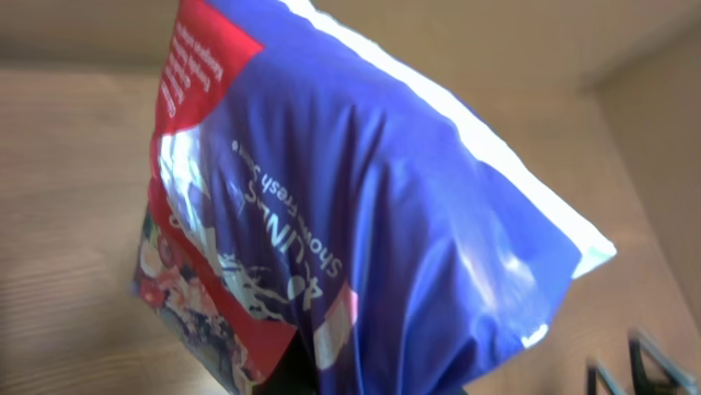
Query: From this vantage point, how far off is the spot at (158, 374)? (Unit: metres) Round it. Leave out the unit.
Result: 0.42
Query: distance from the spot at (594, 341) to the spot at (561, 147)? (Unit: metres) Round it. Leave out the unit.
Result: 0.43
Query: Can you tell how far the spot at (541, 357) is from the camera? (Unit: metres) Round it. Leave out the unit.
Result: 0.63
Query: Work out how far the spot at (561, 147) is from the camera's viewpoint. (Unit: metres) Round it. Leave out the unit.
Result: 0.85
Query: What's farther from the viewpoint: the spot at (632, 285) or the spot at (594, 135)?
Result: spot at (594, 135)
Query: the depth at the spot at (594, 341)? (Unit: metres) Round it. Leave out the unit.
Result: 0.69
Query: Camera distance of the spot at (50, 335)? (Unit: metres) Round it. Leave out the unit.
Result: 0.39
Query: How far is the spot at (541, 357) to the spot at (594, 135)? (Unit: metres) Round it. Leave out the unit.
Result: 0.61
